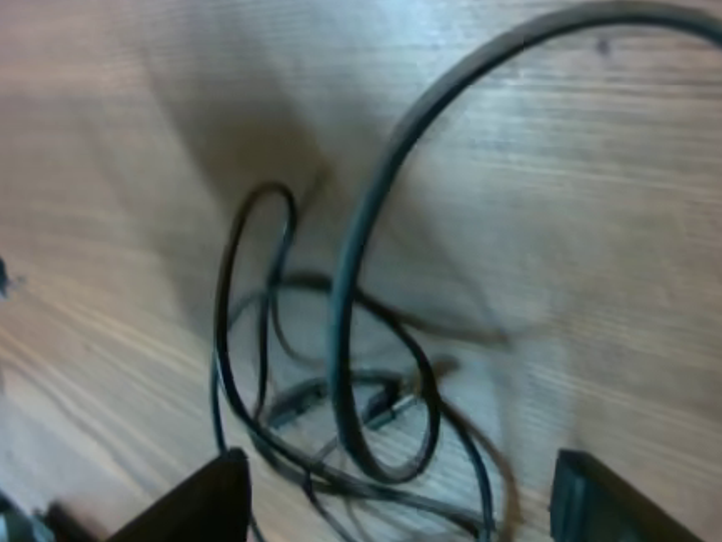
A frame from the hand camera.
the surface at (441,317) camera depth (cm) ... 19
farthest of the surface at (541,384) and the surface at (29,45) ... surface at (29,45)
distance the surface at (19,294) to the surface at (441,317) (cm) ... 39
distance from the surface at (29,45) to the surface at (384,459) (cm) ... 32
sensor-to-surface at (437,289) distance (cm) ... 19
